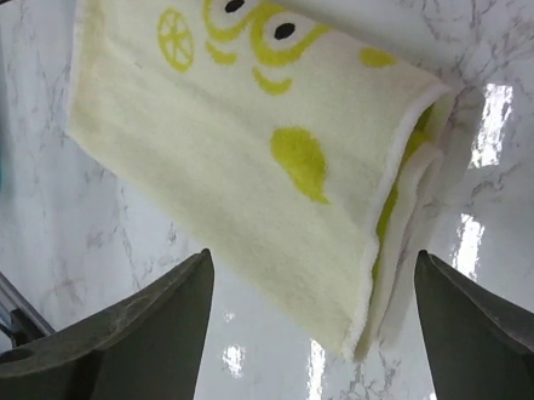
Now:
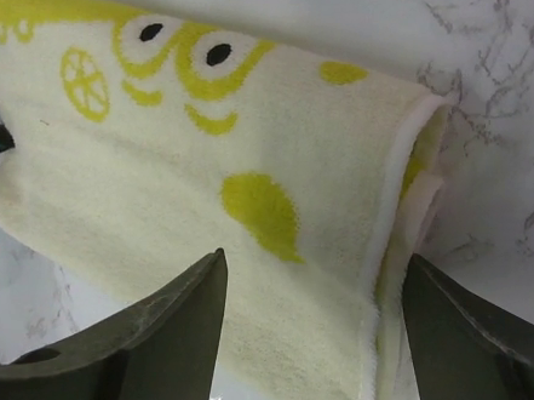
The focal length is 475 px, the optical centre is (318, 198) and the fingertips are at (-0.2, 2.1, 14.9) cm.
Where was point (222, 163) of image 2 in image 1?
[274, 117]
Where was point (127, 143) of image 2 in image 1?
[202, 92]
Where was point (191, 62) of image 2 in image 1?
[262, 34]
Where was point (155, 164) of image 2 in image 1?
[222, 112]
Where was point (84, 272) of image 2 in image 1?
[149, 194]
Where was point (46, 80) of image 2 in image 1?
[145, 31]
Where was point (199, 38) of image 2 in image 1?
[271, 16]
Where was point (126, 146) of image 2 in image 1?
[201, 94]
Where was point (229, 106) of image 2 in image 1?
[286, 73]
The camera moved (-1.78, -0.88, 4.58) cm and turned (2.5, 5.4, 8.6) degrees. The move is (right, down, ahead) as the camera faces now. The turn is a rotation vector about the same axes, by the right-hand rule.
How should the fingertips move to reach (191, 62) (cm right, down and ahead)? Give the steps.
In image 1: (262, 34)
Lens distortion: too large to triangulate
Depth by eye ≈ 15.4 cm
Right of the camera = (x − centre x) × depth / focal length = (191 − 318) × 15.4 / 475 = -4.1 cm
Down from the camera = (y − centre y) × depth / focal length = (62 − 198) × 15.4 / 475 = -4.4 cm
From the fingertips = (right, down, depth) − fingertips = (-4.1, -4.4, 15.4) − (-0.2, 2.1, 14.9) = (-3.9, -6.5, 0.5) cm
Between the fingers? no
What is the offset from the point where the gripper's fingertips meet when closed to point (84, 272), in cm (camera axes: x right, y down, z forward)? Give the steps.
In image 1: (149, 194)
Lens distortion: small
Corrected for the turn = (149, 194) rotated by (-2.5, -5.4, -8.6) degrees = (99, 245)
Shift in y = 245 − 272 = -27 px
Pixels from centre = 245 − 198 = 47 px
Depth = (focal length × move down − pixels from centre × move ahead) / shift = (475 × (-0.88) − 47 × 4.58) / (-27) = (-418 − 215.26) / (-27) = -633.26 / (-27) = 23.5 cm
Right of the camera ≈ -11.8 cm
Down from the camera ≈ 3.6 cm
From the fingertips = (right, down, depth) − fingertips = (-11.8, 3.6, 23.5) − (-0.2, 2.1, 14.9) = (-11.6, 1.5, 8.6) cm
Between the fingers? no
